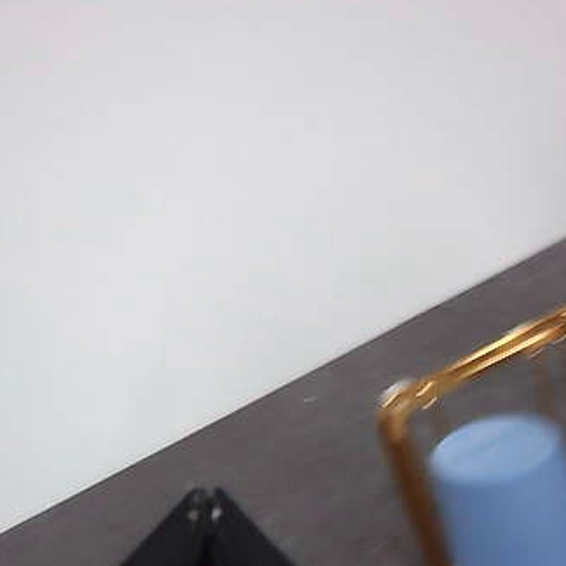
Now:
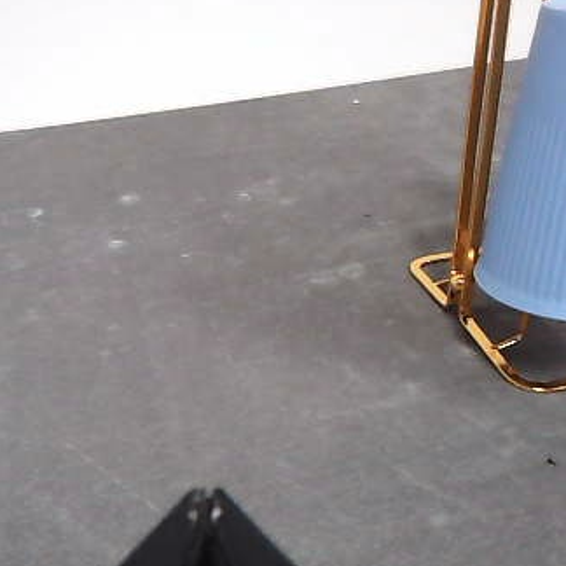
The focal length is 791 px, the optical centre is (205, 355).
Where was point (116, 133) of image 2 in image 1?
[124, 496]
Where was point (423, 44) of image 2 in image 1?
[351, 328]
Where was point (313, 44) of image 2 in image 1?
[262, 361]
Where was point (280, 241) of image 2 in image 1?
out of view
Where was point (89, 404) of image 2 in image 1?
out of view
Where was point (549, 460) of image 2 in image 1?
out of view
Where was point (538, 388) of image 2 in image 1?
out of view
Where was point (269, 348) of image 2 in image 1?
out of view
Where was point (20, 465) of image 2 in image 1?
out of view
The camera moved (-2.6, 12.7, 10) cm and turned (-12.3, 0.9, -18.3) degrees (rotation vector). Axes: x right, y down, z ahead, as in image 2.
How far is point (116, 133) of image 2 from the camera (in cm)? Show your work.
Match in image 1: (124, 496)
Lens distortion: small
Corrected for the turn = (124, 496) rotated by (12.3, -0.9, 18.3) degrees = (100, 294)
Disparity in y = 294 − 133 = 161 px
Pixels from centre = 294 − 355 = -61 px
Depth = (focal length × move down − pixels from centre × move ahead) ÷ disparity = (791 × 12.7 − (-61) × 10) ÷ 161 = (10045.7 − (-610)) ÷ 161 = 10655.7 ÷ 161 = 66.2 cm
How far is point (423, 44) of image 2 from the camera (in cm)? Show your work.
Match in image 1: (351, 328)
Lens distortion: small
Corrected for the turn = (351, 328) rotated by (12.3, -0.9, 18.3) degrees = (370, 204)
Disparity in y = 204 − 44 = 160 px
Pixels from centre = 204 − 355 = -151 px
Depth = (focal length × move down − pixels from centre × move ahead) ÷ disparity = (791 × 12.7 − (-151) × 10) ÷ 160 = (10045.7 − (-1510)) ÷ 160 = 11555.7 ÷ 160 = 72.2 cm
